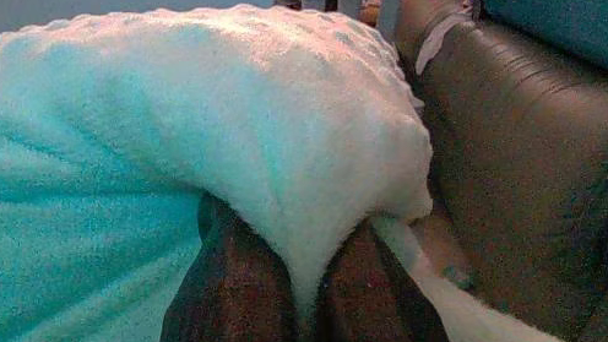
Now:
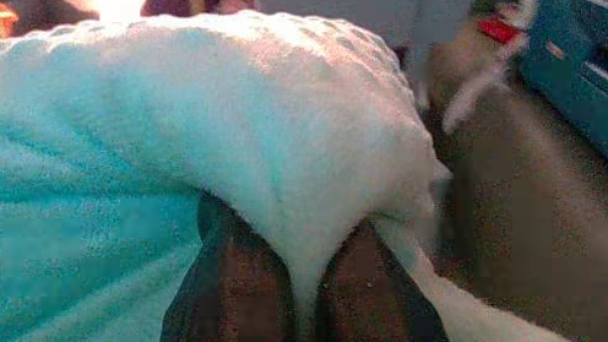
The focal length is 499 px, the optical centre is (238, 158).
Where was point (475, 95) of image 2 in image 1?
[443, 34]
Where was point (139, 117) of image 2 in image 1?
moved
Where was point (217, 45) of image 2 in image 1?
moved
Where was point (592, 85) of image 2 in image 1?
out of view
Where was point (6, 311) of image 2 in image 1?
moved
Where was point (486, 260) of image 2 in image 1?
[460, 173]
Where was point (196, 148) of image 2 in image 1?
moved
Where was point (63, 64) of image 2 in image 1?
moved
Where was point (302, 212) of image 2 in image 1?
moved
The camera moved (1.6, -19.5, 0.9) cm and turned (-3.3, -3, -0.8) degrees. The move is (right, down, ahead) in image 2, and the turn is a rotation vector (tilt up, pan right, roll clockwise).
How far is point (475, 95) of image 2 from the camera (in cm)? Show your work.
Same point in image 1: (443, 34)
Lens distortion: small
With the camera's turn undone = (443, 34) rotated by (3.3, 3, 0.8) degrees = (480, 3)
Parallax in y = 3 - 95 = -92 px
Pixels from centre = 3 - 158 = -155 px
Depth = (focal length × move down - pixels from centre × move ahead) / parallax = (499 × (-19.5) - (-155) × 0.9) / (-92) = (-9730.5 - (-139.5)) / (-92) = -9591 / (-92) = 104.2 cm
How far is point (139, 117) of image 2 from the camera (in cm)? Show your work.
Same point in image 1: it moved, so can't triangulate
Estimated depth ≈ 9.1 cm
